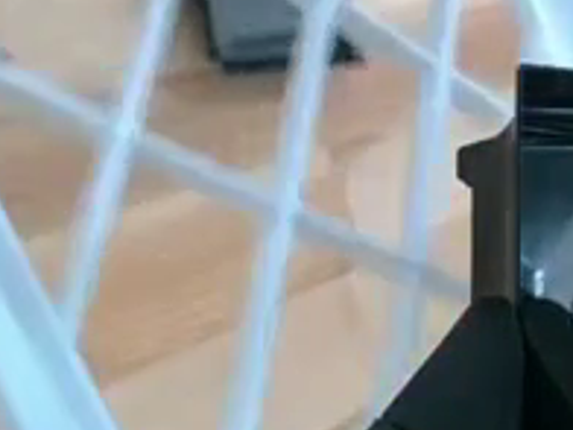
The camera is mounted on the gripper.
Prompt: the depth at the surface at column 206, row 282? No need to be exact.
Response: Approx. 29 cm.

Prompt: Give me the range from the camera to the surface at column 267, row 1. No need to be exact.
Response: Approx. 32 cm.

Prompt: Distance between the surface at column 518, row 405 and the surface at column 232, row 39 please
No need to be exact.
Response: Approx. 25 cm.

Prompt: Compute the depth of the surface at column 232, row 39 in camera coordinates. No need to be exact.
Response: Approx. 31 cm.

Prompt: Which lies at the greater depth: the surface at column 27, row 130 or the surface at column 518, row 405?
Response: The surface at column 27, row 130.

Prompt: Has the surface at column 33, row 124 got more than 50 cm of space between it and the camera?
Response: No.

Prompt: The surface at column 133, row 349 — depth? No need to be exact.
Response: Approx. 27 cm.

